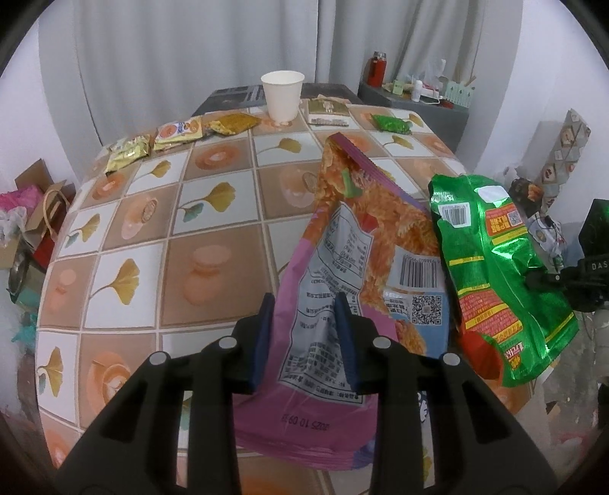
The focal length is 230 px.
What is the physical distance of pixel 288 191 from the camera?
0.859 feet

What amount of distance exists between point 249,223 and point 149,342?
14.9 cm

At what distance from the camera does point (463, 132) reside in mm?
1072

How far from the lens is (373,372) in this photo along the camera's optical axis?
68mm

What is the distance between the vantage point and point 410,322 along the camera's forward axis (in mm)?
148

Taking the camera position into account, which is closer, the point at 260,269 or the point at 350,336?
the point at 350,336

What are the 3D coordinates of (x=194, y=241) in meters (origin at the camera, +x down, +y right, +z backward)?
(-0.001, -0.109, -0.212)

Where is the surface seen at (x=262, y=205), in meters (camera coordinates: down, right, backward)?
(-0.040, -0.046, -0.246)

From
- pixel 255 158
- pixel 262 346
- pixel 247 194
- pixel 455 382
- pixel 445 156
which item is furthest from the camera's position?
pixel 445 156

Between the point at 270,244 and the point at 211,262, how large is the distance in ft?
0.189

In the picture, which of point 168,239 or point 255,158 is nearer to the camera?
point 168,239

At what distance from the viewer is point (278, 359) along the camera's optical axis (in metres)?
0.098

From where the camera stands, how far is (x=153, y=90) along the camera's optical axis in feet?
2.448

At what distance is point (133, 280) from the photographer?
17.9 cm

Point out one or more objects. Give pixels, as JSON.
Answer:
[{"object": "pink bag", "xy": [343, 244]}]

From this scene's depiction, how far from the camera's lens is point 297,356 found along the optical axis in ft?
0.328

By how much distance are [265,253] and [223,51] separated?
1.062 metres

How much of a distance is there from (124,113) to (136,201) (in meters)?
1.030
